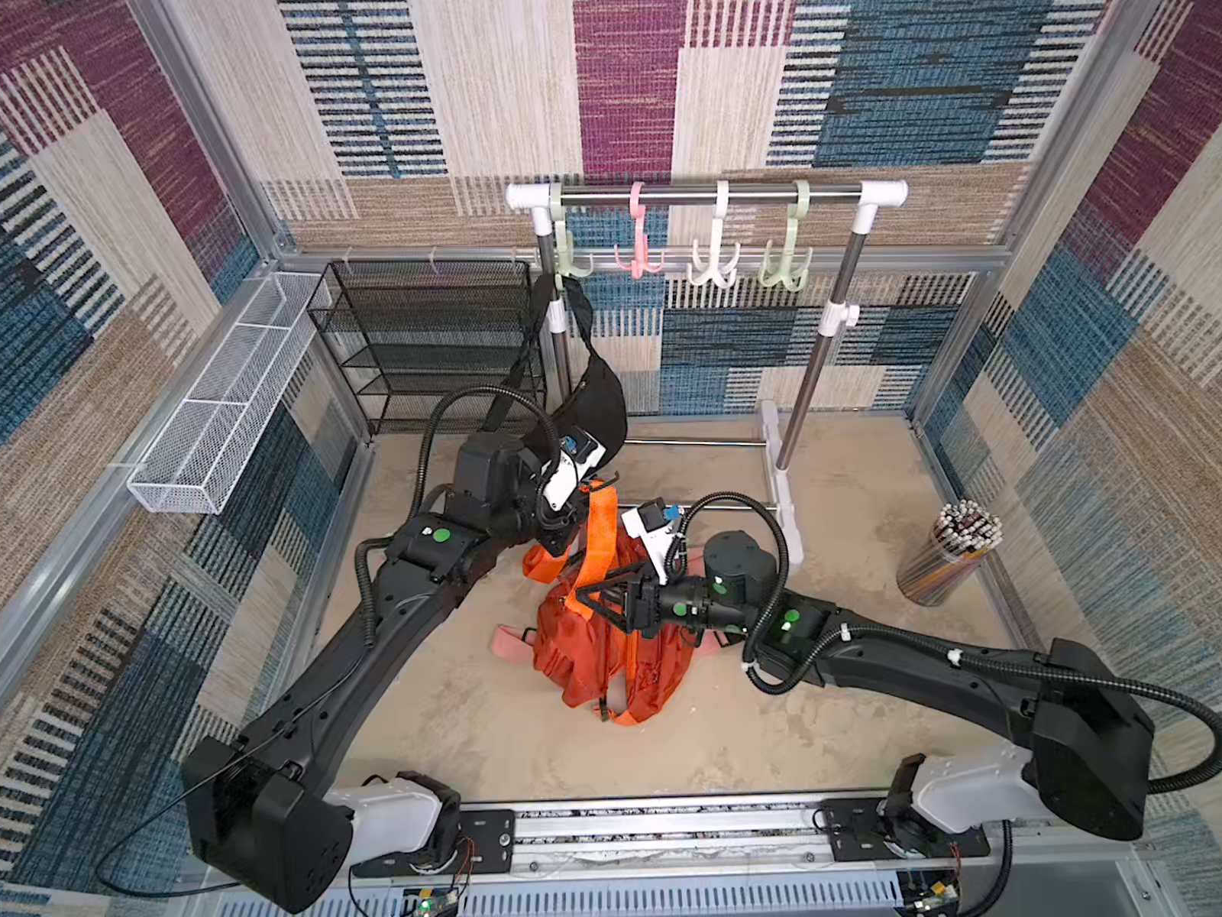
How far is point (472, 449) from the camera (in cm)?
55.6
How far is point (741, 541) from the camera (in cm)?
59.4
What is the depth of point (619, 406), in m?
0.936
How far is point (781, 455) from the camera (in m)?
1.042
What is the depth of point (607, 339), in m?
1.118
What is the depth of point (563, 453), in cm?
62.9
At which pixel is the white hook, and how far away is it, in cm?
(727, 270), 77.9 cm
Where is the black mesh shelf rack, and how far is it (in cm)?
(396, 335), 110.5 cm
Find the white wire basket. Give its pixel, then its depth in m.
(270, 321), 0.907 m
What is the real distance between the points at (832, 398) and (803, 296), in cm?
27.6
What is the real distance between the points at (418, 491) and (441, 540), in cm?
10.5
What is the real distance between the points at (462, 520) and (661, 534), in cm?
21.8
